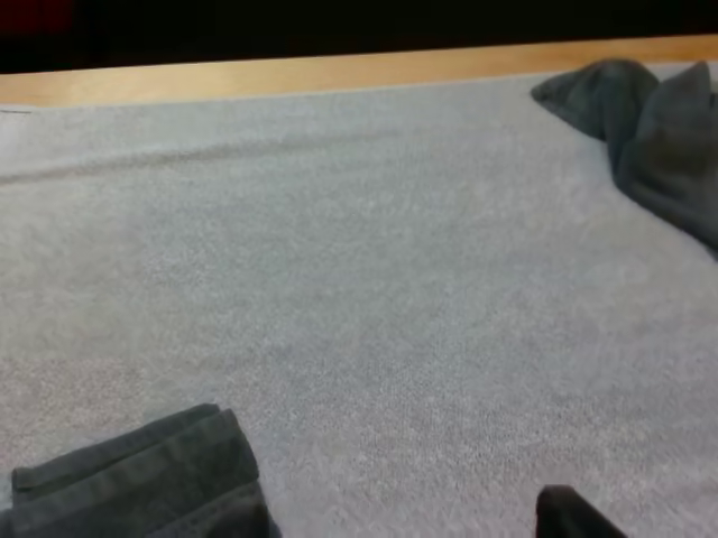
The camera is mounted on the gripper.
closer to viewer the spot at pixel (325, 436) vs the spot at pixel (241, 142) ... the spot at pixel (325, 436)
the spot at pixel (576, 423) depth estimate ... 351 mm
the spot at pixel (683, 348) z-depth ... 378 mm
the spot at pixel (337, 277) z distance from camera ... 378 mm
camera depth of the spot at pixel (641, 465) ... 341 mm
